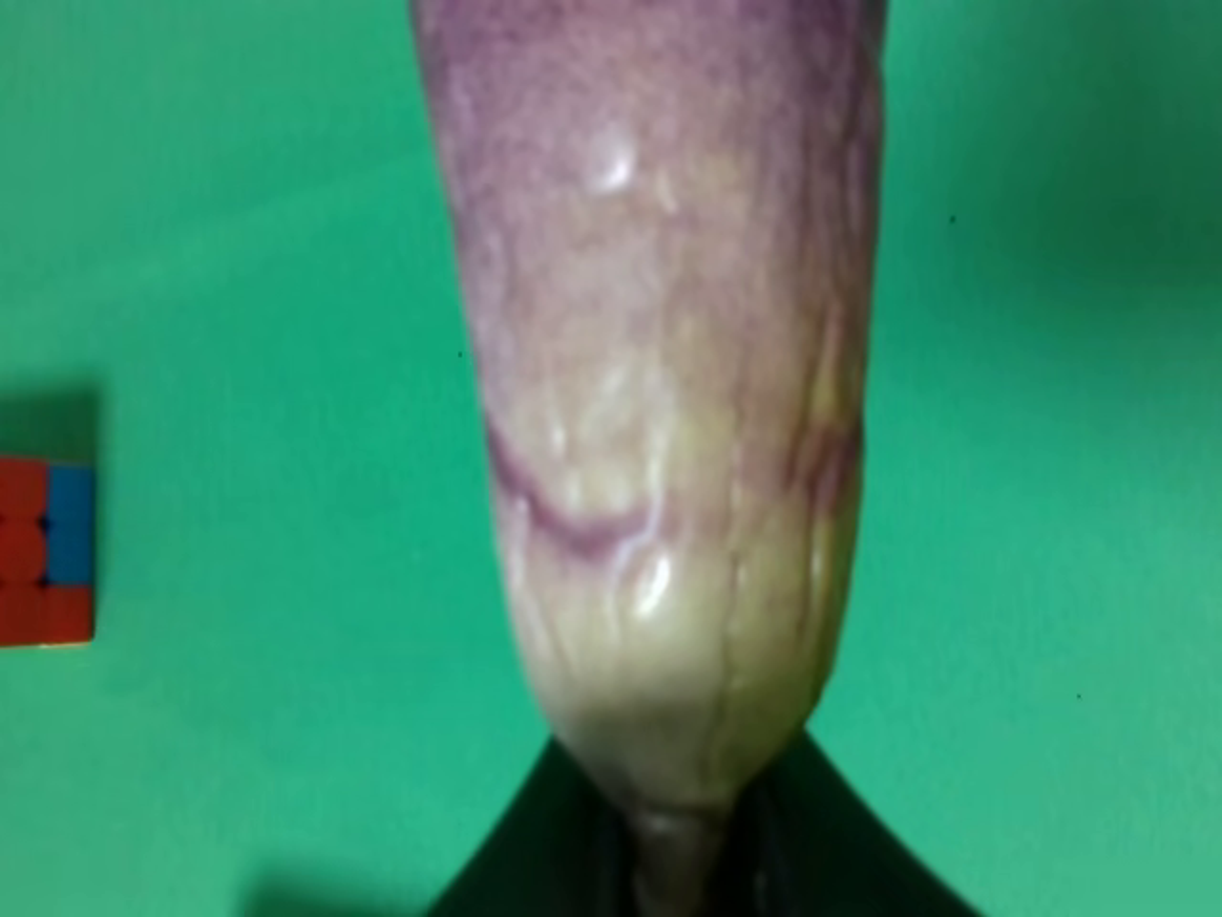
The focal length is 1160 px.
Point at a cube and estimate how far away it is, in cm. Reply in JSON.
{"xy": [48, 501], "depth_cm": 33.6}
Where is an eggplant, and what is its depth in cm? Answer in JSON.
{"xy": [659, 167], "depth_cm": 7.7}
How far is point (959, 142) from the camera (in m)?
0.28
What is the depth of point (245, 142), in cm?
34.3
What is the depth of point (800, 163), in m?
0.08
